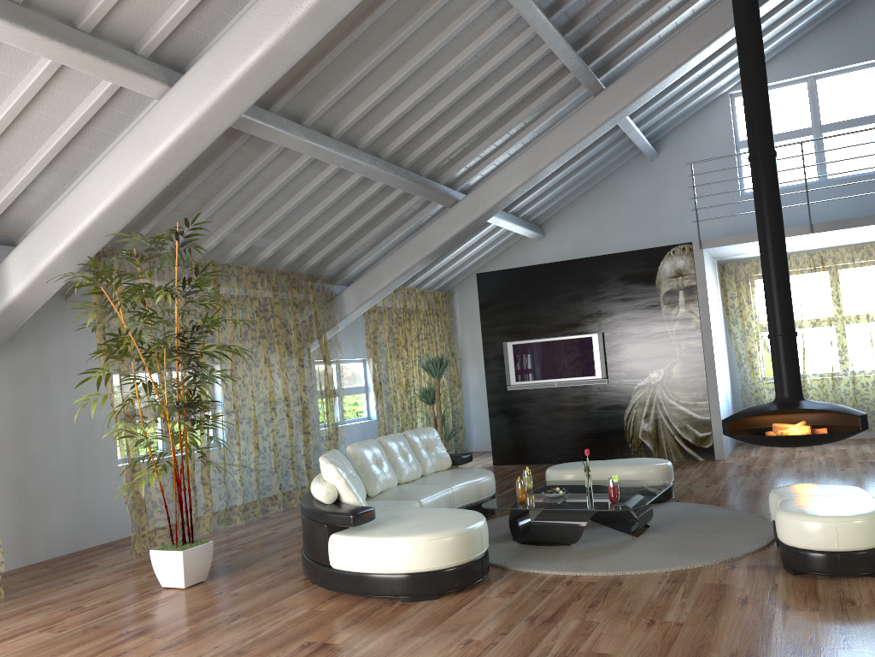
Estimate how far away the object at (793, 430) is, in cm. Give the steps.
Edge pixels: (775, 432), (811, 431)
True size ≈ 31.6 cm
Size in pixels = √((811 - 775)² + (432 - 431)²) = 36 px
Focal length ≈ 760 px
Depth = focal length · true size / size in pixels = 760 · 31.6 / 36 = 667.1 cm
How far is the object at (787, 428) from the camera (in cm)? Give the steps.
Edge pixels: (772, 430), (811, 427)
True size ≈ 34.5 cm
Size in pixels = √((811 - 772)² + (430 - 427)²) = 39 px
Depth = focal length · true size / size in pixels = 760 · 34.5 / 39 = 672.3 cm
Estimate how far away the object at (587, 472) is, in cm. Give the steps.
Edge pixels: (586, 448), (588, 491)
True size ≈ 33.1 cm
Size in pixels = √((588 - 586)² + (491 - 448)²) = 43 px
Depth = focal length · true size / size in pixels = 760 · 33.1 / 43 = 585.0 cm
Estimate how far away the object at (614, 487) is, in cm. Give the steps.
Edge pixels: (613, 474), (613, 503)
True size ≈ 19.6 cm
Size in pixels = 503 - 474 = 29 px
Depth = focal length · true size / size in pixels = 760 · 19.6 / 29 = 513.7 cm
